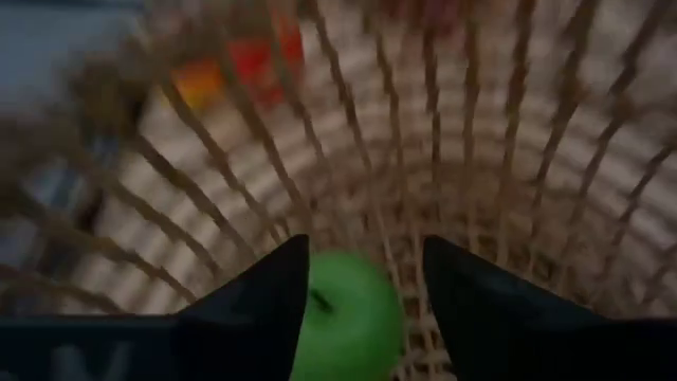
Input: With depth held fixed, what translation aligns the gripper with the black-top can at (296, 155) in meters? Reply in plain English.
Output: I don't see the black-top can anywhere in the frame.
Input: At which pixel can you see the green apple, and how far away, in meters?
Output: (349, 324), 0.180 m
